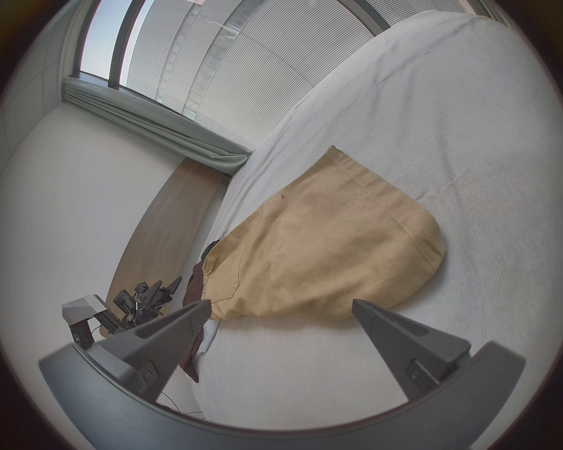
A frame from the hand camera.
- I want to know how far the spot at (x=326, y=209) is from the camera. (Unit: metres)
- 0.187 m
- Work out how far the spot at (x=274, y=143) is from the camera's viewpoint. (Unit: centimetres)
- 66.5 cm
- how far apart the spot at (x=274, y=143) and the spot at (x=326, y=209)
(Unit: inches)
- 24.0 in
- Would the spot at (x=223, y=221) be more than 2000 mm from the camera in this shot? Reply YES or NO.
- NO
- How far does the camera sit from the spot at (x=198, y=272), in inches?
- 21.2 in
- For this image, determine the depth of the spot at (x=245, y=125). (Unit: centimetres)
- 103.7 cm
